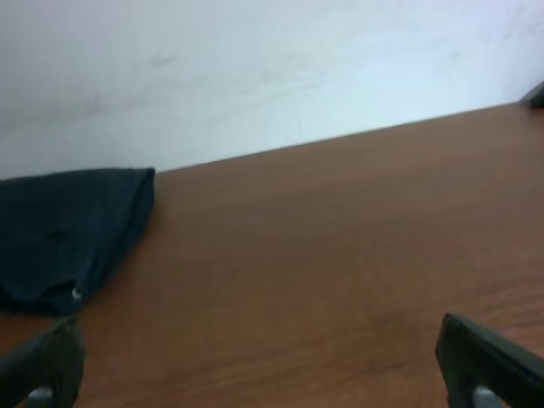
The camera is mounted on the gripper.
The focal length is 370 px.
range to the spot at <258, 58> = 54.5 centimeters
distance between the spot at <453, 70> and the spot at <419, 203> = 30.5 centimeters
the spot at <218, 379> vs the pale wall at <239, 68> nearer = the spot at <218, 379>
